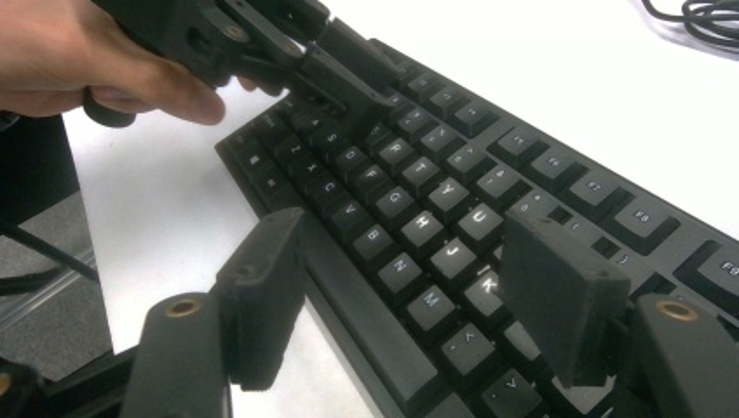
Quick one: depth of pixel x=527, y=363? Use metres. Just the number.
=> 0.120
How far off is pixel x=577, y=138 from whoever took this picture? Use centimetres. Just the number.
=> 19.0
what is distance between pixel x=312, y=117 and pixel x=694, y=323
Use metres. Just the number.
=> 0.194
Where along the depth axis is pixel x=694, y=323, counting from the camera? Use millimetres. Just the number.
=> 60
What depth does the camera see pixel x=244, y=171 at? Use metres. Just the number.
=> 0.213
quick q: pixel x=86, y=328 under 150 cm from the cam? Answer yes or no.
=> Yes
